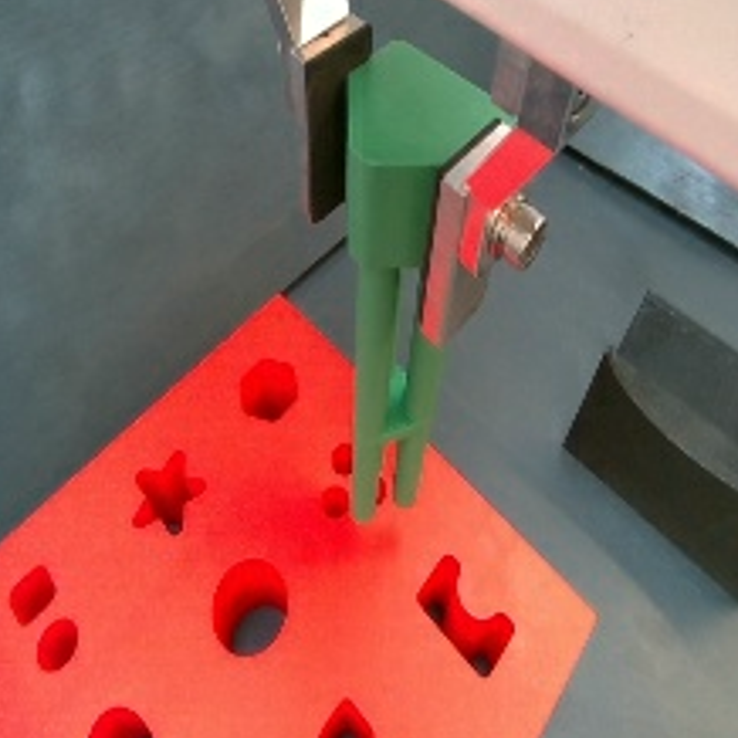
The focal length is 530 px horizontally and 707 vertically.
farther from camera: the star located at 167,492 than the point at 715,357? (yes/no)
no

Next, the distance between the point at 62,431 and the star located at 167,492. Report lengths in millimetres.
About 85 mm apart.

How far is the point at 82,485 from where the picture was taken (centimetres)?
I'd say 27.7 cm.

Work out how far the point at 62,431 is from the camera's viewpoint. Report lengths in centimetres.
It's 32.3 cm away.

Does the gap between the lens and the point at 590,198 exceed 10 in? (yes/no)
yes

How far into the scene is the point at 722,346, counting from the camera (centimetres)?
Close to 36.1 cm.

